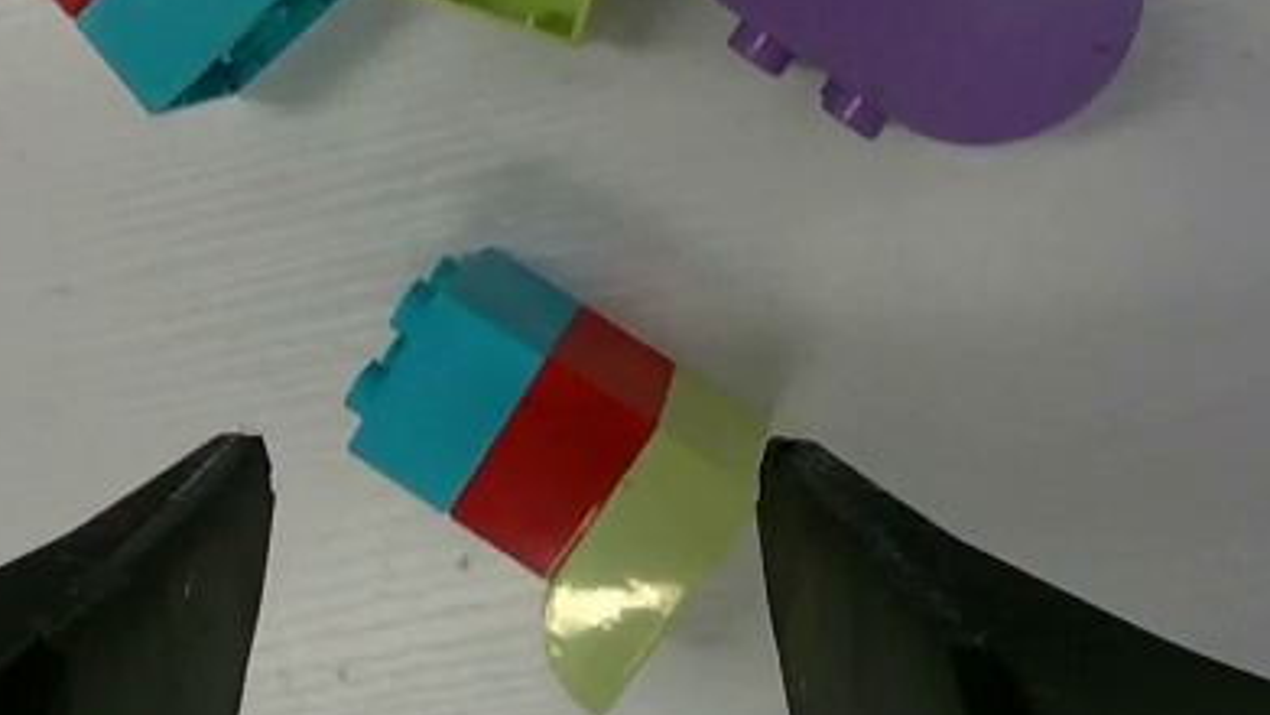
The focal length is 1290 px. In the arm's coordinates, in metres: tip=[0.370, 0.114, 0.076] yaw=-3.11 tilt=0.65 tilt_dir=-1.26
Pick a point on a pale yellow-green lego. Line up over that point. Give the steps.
Pale yellow-green lego: at (683, 505)
Where the gripper would land: (573, 359)
Offset right in the picture ≈ 0.016 m
Offset up in the picture ≈ -0.021 m
Picture right, in the arm's axes = (cos(yaw), sin(yaw)) = (cos(-3.11), sin(-3.11)) = (-1.000, -0.032)
Picture up, in the arm's axes = (-sin(yaw), cos(yaw)) = (0.032, -1.000)
Move = offset right × picture right + offset up × picture up = 0.016 × (-1.000, -0.032) + (-0.021) × (0.032, -1.000) = (-0.017, 0.020) m
Target = tip + move = (0.370, 0.114) + (-0.017, 0.020) = (0.353, 0.134) m
Length of the move = √((-0.017)² + 0.020²) = 0.026 m
Lined up already (within 0.02 m)? 0.026 ≥ 0.02, so no
